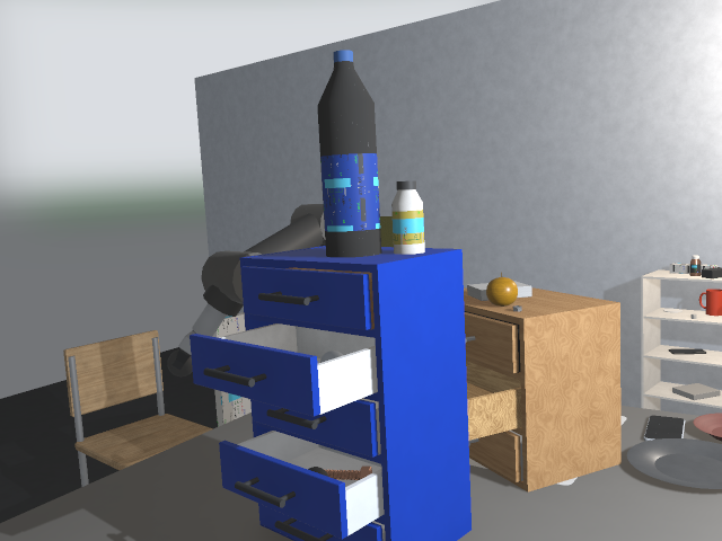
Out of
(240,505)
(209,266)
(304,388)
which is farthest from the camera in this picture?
(209,266)

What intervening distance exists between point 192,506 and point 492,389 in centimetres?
65.1

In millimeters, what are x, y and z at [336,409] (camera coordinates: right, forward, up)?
(-35, 983, -203)

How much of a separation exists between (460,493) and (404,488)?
0.154 meters

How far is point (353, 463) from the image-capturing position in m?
1.149

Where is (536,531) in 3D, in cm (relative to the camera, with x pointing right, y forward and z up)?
(28.7, 109.9, -42.7)

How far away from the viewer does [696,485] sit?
1.201 metres

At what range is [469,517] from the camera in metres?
1.109

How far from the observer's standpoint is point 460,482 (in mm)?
1084

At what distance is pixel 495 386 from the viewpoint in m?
1.429

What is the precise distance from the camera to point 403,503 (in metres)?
0.975

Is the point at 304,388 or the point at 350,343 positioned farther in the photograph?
the point at 350,343

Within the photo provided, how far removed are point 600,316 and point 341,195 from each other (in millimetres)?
586

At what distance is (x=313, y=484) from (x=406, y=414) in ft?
0.537

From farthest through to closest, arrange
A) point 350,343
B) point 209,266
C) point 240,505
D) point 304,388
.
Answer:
point 209,266 → point 240,505 → point 350,343 → point 304,388

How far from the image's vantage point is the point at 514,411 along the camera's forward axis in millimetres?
1233

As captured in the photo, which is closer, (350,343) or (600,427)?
(350,343)

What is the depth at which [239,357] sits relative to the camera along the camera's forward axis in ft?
3.109

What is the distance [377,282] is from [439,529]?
0.420 meters

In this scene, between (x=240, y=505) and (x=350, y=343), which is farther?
(x=240, y=505)

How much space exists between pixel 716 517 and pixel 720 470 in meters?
0.191

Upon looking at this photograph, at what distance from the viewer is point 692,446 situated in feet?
4.502

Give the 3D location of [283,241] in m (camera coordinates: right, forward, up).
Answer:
(-0.168, 1.460, 0.062)
